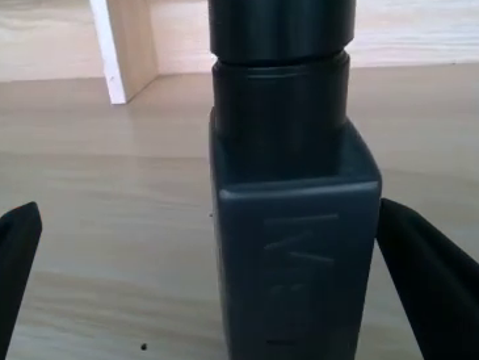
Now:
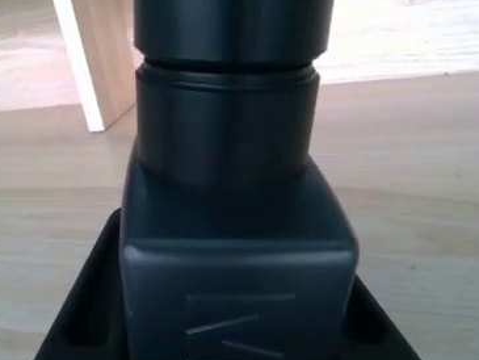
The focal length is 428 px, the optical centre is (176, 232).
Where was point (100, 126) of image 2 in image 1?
[122, 99]
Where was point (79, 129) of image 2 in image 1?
[101, 101]
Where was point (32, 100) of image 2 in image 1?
[53, 71]
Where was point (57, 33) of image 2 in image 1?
[80, 7]
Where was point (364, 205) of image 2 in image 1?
hidden
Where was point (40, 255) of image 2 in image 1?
[76, 212]
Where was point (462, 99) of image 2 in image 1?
[465, 87]
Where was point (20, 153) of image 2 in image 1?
[46, 121]
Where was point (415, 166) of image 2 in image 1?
[418, 146]
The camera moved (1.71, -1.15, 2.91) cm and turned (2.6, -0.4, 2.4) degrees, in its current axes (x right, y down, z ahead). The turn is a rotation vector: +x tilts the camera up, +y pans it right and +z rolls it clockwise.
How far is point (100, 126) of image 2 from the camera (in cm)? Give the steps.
Same point in image 1: (122, 99)
Lens distortion: small
Without the rotation = (122, 99) rotated by (-2.6, 0.4, -2.4) degrees = (121, 122)
Shift in x = 121 − 100 = 21 px
Pixels from centre = 121 − 176 = -55 px
Depth = (focal length × move right − pixels from centre × move ahead) ÷ shift = (428 × 1.71 − (-55) × 2.91) ÷ 21 = (731.88 − (-160.05)) ÷ 21 = 891.93 ÷ 21 = 42.5 cm
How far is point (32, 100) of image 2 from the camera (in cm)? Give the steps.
Same point in image 1: (53, 71)
Lens distortion: small
Without the rotation = (53, 71) rotated by (-2.6, 0.4, -2.4) degrees = (52, 98)
Shift in x = 52 − 32 = 20 px
Pixels from centre = 52 − 176 = -124 px
Depth = (focal length × move right − pixels from centre × move ahead) ÷ shift = (428 × 1.71 − (-124) × 2.91) ÷ 20 = (731.88 − (-360.84)) ÷ 20 = 1092.72 ÷ 20 = 54.6 cm
